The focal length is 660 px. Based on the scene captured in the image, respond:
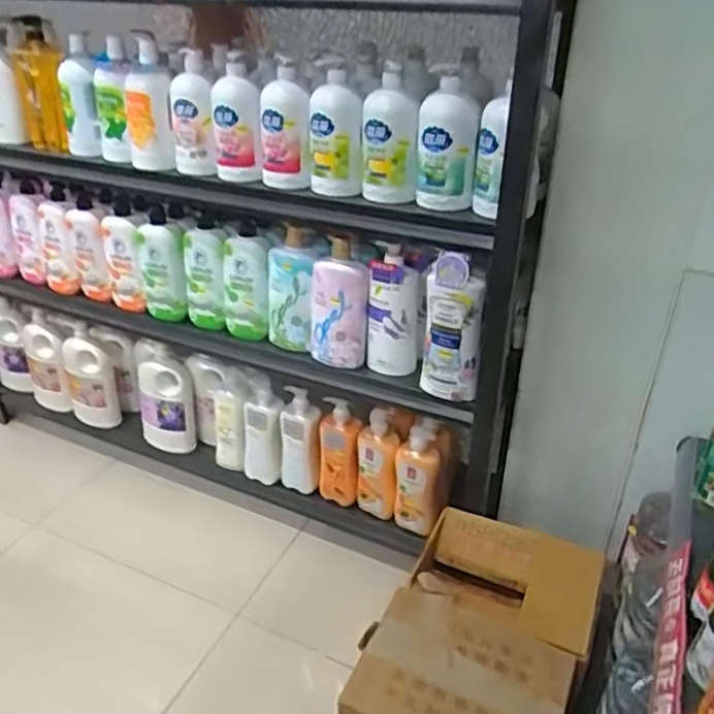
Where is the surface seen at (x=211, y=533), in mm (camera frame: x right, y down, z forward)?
(-342, 414, 1544)

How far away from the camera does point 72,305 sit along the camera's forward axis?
151.6cm

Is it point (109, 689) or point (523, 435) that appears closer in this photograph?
point (109, 689)

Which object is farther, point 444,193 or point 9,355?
point 9,355

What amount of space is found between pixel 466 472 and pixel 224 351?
0.61 m

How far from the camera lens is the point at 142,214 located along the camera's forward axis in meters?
1.36

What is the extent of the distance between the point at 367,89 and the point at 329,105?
0.08 meters

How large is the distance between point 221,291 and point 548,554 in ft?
2.61

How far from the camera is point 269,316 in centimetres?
130.2

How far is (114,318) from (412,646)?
94.1 centimetres

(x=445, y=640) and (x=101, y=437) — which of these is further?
(x=101, y=437)

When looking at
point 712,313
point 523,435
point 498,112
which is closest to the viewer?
point 498,112

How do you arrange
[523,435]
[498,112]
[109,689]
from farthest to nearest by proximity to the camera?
[523,435] → [109,689] → [498,112]

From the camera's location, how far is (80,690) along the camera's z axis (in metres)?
1.26

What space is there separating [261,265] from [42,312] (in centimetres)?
72.8

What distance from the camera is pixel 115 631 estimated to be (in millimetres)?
1361

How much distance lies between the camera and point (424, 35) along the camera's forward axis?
1.34 meters

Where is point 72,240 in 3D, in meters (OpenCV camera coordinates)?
(-0.620, -0.253, 1.439)

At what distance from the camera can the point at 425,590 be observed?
3.652 feet

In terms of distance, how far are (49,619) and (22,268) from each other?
783 mm

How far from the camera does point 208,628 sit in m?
1.36

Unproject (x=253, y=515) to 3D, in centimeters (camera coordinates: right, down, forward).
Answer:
(-24.6, 37.6, 156.5)

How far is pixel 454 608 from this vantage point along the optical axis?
1092mm
